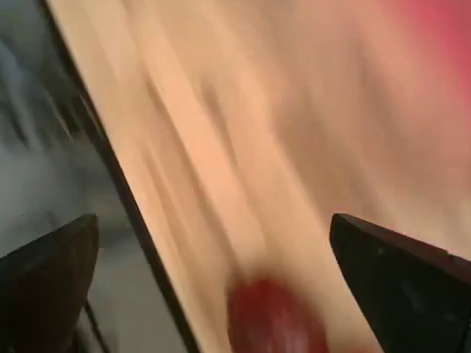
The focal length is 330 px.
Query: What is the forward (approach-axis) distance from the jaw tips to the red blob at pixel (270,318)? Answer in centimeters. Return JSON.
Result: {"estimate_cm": 14.5}
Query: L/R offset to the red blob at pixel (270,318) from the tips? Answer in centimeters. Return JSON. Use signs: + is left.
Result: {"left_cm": -6.4}
